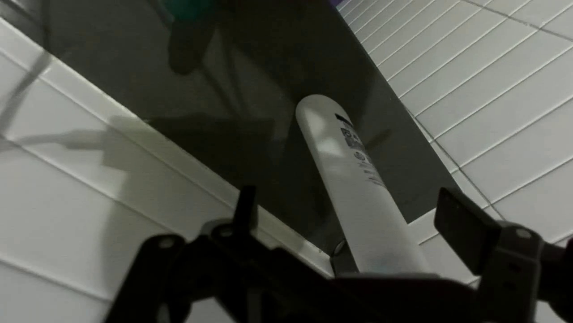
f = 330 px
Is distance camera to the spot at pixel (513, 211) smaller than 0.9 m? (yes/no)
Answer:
Yes.
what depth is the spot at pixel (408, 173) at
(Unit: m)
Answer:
Roughly 0.440 m.
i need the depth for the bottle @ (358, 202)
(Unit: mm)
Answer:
Roughly 234 mm.
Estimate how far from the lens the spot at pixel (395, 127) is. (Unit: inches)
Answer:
Roughly 15.4 in.
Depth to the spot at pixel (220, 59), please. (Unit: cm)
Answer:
Roughly 31.1 cm.
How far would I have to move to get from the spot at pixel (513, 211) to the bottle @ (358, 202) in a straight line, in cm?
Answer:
Roughly 28.7 cm.
